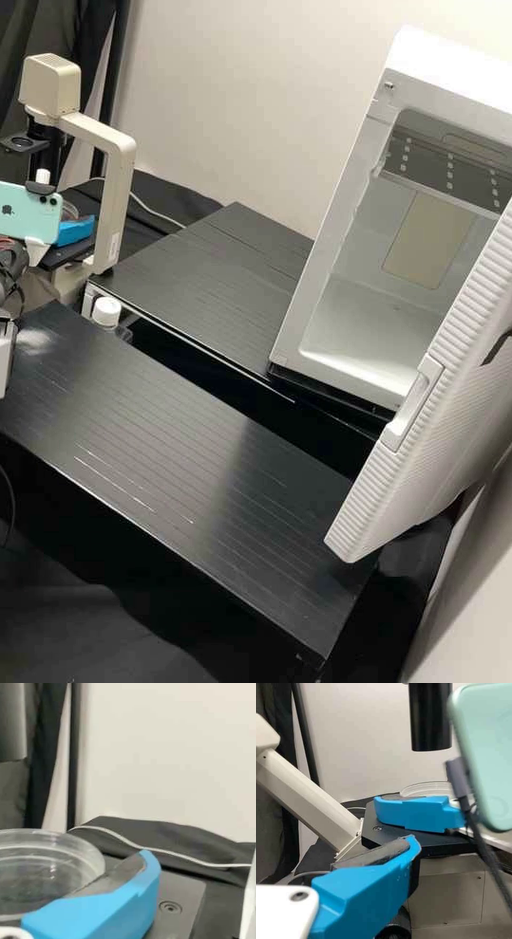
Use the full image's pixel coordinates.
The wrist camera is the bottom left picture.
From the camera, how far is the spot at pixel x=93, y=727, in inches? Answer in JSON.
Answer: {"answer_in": 35.0}
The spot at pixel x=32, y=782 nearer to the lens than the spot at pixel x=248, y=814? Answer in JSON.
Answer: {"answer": false}
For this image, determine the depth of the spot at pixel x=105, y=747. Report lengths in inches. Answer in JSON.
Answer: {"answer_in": 35.3}
